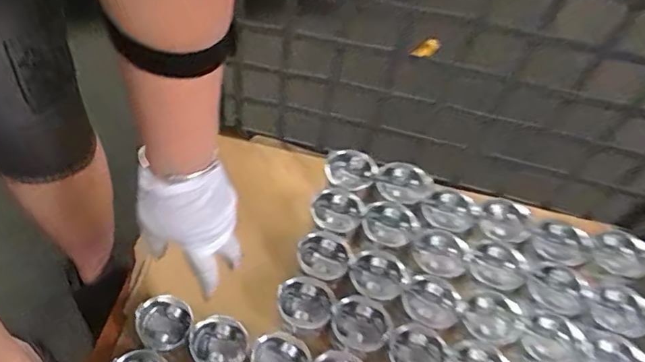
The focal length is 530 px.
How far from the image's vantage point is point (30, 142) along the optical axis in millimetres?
487

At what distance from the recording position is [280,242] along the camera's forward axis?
2.378ft

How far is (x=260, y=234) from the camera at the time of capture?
2.416 feet

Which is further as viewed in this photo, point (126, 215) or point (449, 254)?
point (126, 215)

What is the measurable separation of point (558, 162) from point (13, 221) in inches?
32.49

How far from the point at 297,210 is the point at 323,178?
64 mm

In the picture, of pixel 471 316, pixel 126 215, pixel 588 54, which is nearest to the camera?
pixel 588 54

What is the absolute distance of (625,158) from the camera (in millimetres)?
697

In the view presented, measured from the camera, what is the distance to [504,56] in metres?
0.661

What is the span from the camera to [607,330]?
2.286 ft

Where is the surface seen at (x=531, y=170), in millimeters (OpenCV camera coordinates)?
(282, -9, 779)

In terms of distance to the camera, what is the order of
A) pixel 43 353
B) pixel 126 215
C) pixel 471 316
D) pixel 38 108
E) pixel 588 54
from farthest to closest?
pixel 126 215 → pixel 43 353 → pixel 471 316 → pixel 588 54 → pixel 38 108

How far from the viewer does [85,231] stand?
0.703 metres

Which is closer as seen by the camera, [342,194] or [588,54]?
[588,54]

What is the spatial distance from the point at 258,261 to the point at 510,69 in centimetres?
38.9

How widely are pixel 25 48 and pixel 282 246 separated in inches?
15.80

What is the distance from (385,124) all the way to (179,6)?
51.9 centimetres

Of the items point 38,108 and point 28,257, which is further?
point 28,257

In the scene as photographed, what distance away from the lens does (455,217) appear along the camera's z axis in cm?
76.2

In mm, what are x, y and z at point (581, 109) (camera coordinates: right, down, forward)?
(294, -77, 674)

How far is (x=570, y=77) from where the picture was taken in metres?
0.643

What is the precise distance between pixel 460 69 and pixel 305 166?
24.1 centimetres

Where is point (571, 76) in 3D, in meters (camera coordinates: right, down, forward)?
(0.267, -0.110, 0.642)
